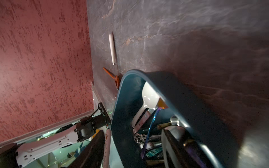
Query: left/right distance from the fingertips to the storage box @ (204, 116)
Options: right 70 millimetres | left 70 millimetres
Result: right 70 millimetres
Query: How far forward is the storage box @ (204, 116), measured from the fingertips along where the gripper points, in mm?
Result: 7 millimetres
